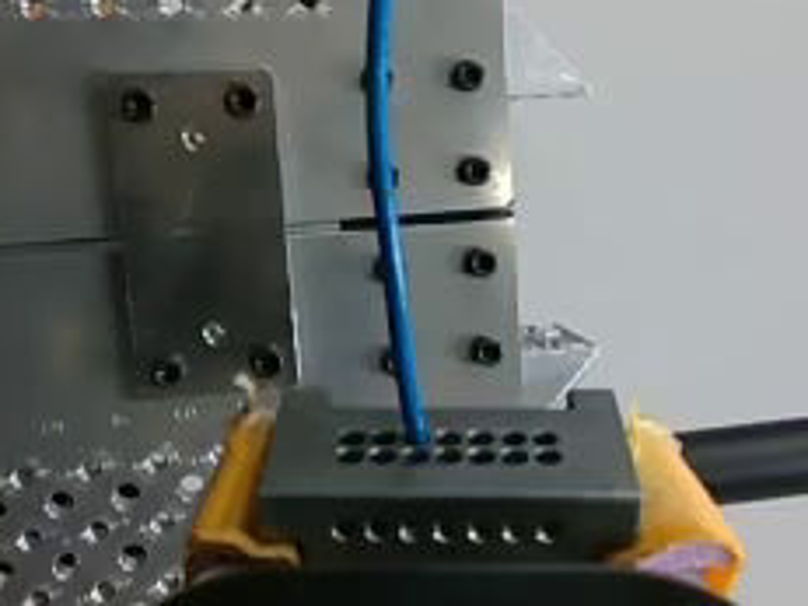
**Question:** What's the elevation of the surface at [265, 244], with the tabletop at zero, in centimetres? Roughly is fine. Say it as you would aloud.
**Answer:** five centimetres

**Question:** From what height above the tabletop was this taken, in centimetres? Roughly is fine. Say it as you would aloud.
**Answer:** thirty-eight centimetres

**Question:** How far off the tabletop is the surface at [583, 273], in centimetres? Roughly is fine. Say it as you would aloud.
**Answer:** zero centimetres

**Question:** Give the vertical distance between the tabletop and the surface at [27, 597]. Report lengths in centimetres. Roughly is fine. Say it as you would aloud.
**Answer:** five centimetres

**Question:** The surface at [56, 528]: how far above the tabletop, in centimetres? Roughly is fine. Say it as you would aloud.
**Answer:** five centimetres

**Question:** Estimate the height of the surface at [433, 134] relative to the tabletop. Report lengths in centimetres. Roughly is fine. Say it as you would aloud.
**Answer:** four centimetres

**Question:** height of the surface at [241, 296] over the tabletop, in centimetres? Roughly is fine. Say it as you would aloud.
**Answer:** five centimetres

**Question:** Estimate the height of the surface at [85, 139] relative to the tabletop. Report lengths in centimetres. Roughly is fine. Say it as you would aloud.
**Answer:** five centimetres

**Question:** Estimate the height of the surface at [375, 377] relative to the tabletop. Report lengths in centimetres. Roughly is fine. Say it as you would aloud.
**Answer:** five centimetres

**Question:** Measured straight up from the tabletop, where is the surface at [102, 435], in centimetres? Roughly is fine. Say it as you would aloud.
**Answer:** five centimetres

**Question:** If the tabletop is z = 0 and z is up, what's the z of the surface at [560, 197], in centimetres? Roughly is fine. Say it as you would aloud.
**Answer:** zero centimetres

